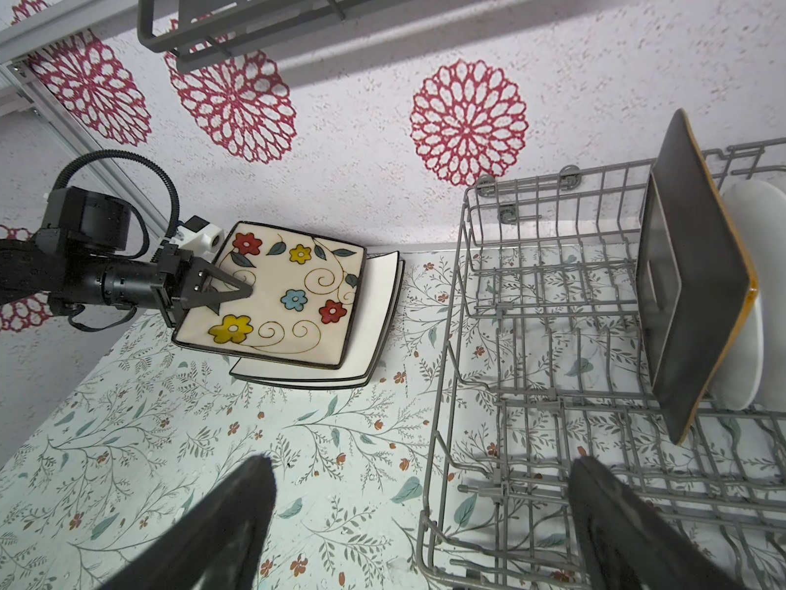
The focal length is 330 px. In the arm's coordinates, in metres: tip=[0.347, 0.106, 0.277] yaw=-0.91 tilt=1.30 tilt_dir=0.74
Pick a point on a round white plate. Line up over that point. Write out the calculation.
Round white plate: at (778, 236)
Going straight down, the gripper lands: below the picture
Offset right in the picture ≈ 0.227 m
Offset up in the picture ≈ 0.147 m
Picture right, in the arm's axes = (cos(yaw), sin(yaw)) = (cos(-0.91), sin(-0.91)) = (0.614, -0.790)
Picture up, in the arm's axes = (-sin(yaw), cos(yaw)) = (0.790, 0.614)
Move = offset right × picture right + offset up × picture up = 0.227 × (0.614, -0.790) + 0.147 × (0.790, 0.614) = (0.256, -0.089) m
Goal = tip + move = (0.347, 0.106) + (0.256, -0.089) = (0.603, 0.017) m
Length of the move = √(0.256² + (-0.089)²) = 0.271 m
Lined up already (within 0.02 m)? 0.271 ≥ 0.02, so no
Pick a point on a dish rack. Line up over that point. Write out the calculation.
Dish rack: at (775, 488)
Going straight down, the gripper lands: below the picture
Offset right in the picture ≈ 0.220 m
Offset up in the picture ≈ 0.051 m
Picture right, in the arm's axes = (cos(yaw), sin(yaw)) = (cos(-0.91), sin(-0.91)) = (0.614, -0.790)
Picture up, in the arm's axes = (-sin(yaw), cos(yaw)) = (0.790, 0.614)
Move = offset right × picture right + offset up × picture up = 0.220 × (0.614, -0.790) + 0.051 × (0.790, 0.614) = (0.175, -0.142) m
Goal = tip + move = (0.347, 0.106) + (0.175, -0.142) = (0.522, -0.036) m
Length of the move = √(0.175² + (-0.142)²) = 0.225 m
Lined up already (within 0.02 m)? 0.225 ≥ 0.02, so no
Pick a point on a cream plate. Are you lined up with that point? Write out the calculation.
Cream plate: at (290, 324)
Going straight down, the gripper lands: below the picture
Offset right in the picture ≈ -0.238 m
Offset up in the picture ≈ 0.266 m
Picture right, in the arm's axes = (cos(yaw), sin(yaw)) = (cos(-0.91), sin(-0.91)) = (0.614, -0.790)
Picture up, in the arm's axes = (-sin(yaw), cos(yaw)) = (0.790, 0.614)
Move = offset right × picture right + offset up × picture up = -0.238 × (0.614, -0.790) + 0.266 × (0.790, 0.614) = (0.064, 0.351) m
Goal = tip + move = (0.347, 0.106) + (0.064, 0.351) = (0.411, 0.457) m
Length of the move = √(0.064² + 0.351²) = 0.357 m
Lined up (within 0.02 m)? 0.357 ≥ 0.02, so no
